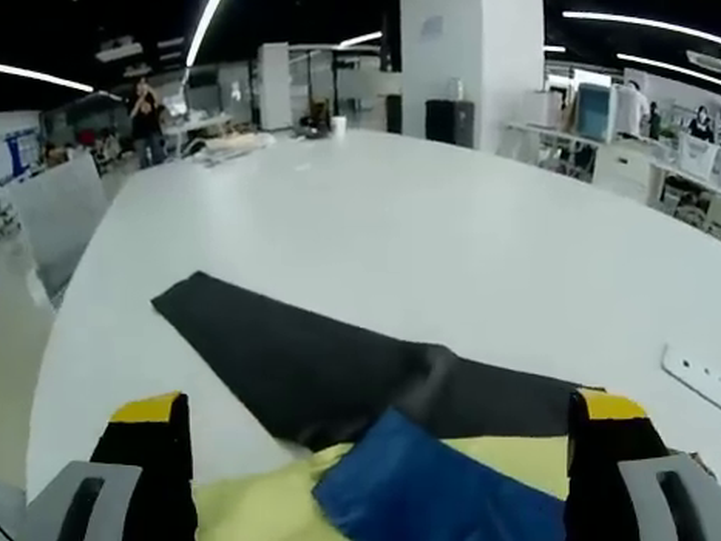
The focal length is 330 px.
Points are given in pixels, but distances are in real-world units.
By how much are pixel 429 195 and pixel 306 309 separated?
0.397 meters

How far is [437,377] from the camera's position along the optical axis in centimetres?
24.8

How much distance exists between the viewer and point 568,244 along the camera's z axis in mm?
432

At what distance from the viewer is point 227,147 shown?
3.572 feet

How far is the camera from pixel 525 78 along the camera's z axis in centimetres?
236.8

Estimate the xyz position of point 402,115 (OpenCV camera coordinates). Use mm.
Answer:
(423, -1624, 3134)

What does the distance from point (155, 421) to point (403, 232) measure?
1.470ft

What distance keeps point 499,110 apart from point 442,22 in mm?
959

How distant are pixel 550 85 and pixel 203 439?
260.03 inches

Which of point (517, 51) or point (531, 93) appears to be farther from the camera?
point (517, 51)

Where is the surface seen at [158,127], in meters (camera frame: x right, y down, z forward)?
(-2.913, -1.974, 3.678)

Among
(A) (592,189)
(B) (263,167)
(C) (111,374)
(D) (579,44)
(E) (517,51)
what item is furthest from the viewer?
(D) (579,44)

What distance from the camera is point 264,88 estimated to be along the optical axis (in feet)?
18.798

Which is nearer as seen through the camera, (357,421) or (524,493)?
(524,493)

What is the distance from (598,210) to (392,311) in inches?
21.37

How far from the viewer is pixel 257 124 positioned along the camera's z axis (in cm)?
606.1

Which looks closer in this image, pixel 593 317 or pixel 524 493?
pixel 524 493

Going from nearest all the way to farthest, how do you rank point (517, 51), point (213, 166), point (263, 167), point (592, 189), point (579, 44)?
point (592, 189), point (263, 167), point (213, 166), point (517, 51), point (579, 44)

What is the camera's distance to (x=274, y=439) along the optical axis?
0.690ft

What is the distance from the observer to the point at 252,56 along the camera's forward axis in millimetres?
5576

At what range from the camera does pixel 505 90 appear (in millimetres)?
2323

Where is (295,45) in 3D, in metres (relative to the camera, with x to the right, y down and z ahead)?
(-1.415, -4.606, 5.507)

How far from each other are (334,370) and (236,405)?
0.087m
